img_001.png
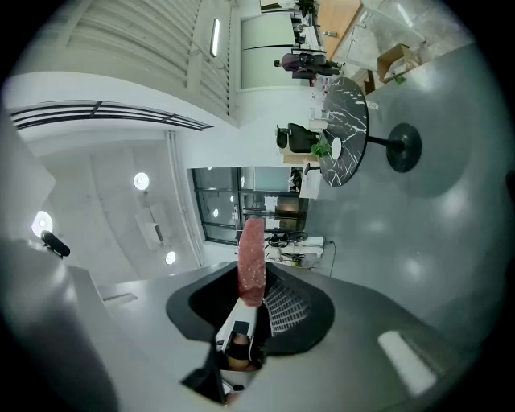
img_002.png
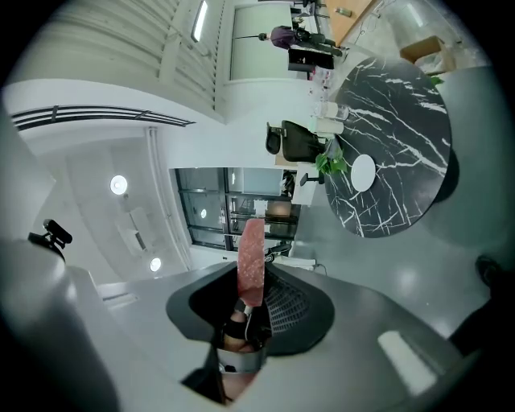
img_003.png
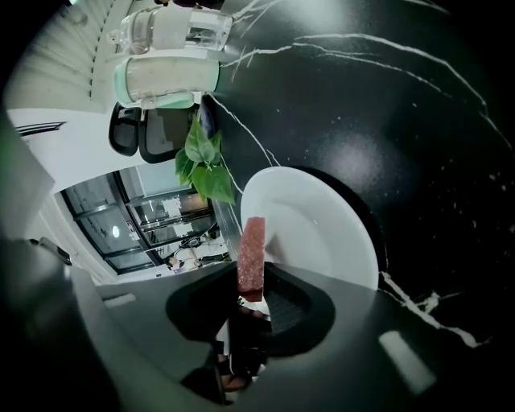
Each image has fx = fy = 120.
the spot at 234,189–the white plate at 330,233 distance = 0.5 feet.
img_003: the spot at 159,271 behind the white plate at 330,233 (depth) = 11.1 feet.
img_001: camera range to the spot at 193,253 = 18.3 feet.
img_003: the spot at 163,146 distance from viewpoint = 1.6 feet.
